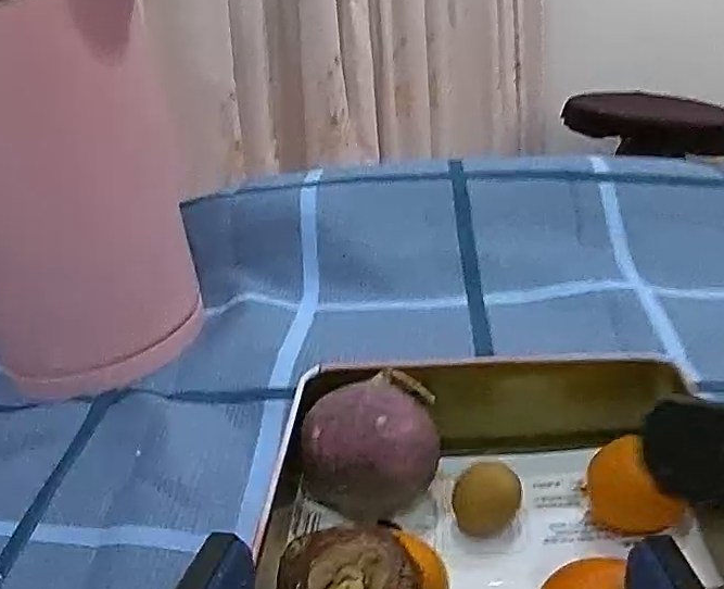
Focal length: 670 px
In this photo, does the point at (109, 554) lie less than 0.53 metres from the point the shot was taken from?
Yes
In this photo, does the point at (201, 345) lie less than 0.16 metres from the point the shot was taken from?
No
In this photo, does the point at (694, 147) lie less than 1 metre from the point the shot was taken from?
No
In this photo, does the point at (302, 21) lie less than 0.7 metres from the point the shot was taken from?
No
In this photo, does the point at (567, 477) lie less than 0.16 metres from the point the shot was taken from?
No
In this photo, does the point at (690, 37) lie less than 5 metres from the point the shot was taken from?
Yes
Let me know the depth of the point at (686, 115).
1.95 metres
